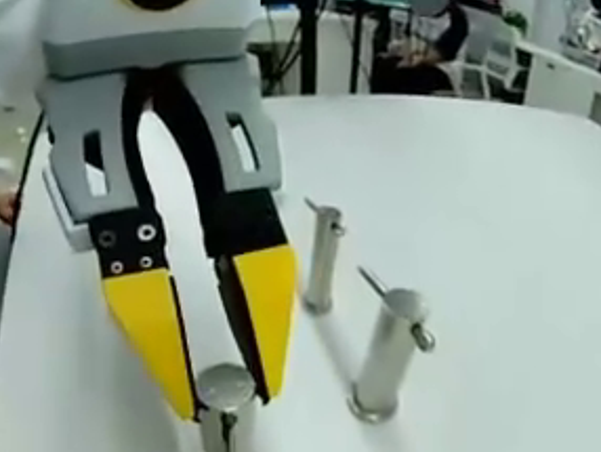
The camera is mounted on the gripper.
Looking through the camera, point (394, 104) is about 67.4 cm away.
From point (394, 104) to the pin at (228, 444) it is 63.4 cm.
Seen from the camera, the pin at (228, 444) lies at a depth of 12.1 cm.
In camera coordinates, point (15, 400) has a depth of 17.8 cm.
The segment joining point (545, 66) and point (444, 165) has a length of 325.6 cm.
Relative to the camera, point (454, 341) sits at a depth of 24.6 cm.
The z-distance from the camera to point (381, 198) is 38.7 cm.
